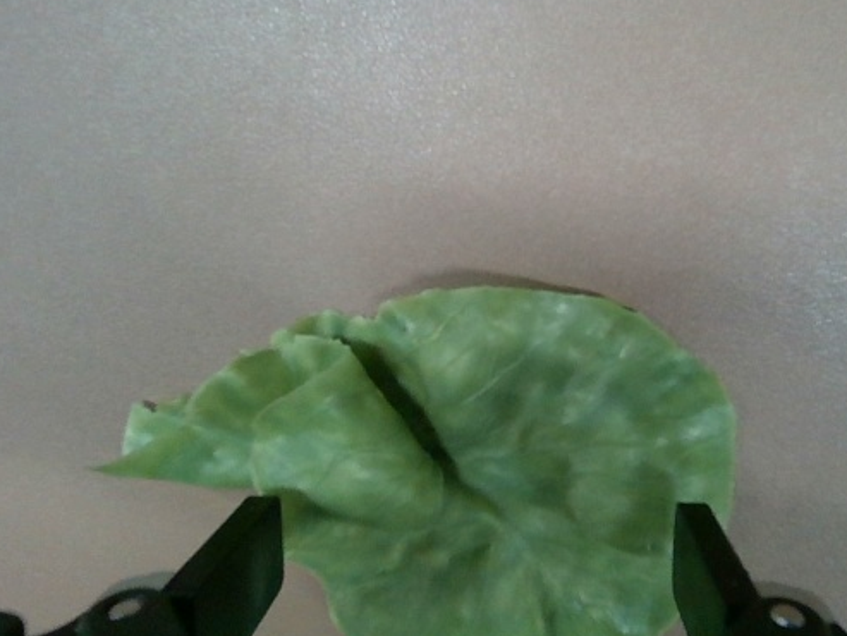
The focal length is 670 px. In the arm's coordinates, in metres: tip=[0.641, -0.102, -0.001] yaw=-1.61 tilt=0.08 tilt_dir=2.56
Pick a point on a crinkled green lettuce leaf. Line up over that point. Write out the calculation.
Crinkled green lettuce leaf: pixel (478, 454)
Going straight down, the gripper lands at: (479, 534)
Gap right in the image ≈ 0.000 m
Gap up in the image ≈ 0.022 m
Image right, in the arm's axes = (cos(yaw), sin(yaw)) = (cos(-1.61), sin(-1.61)) = (-0.039, -0.999)
Image up, in the arm's axes = (-sin(yaw), cos(yaw)) = (0.999, -0.039)
Move = gap right * image right + gap up * image up = 0.000 * (-0.039, -0.999) + 0.022 * (0.999, -0.039) = (0.022, -0.001) m
Target = tip + move = (0.641, -0.102) + (0.022, -0.001) = (0.663, -0.103) m
Distance to move = sqrt(0.022^2 + (-0.001)^2) = 0.022 m
Lined up to begin with (within 0.02 m)? 0.022 >= 0.02, so no
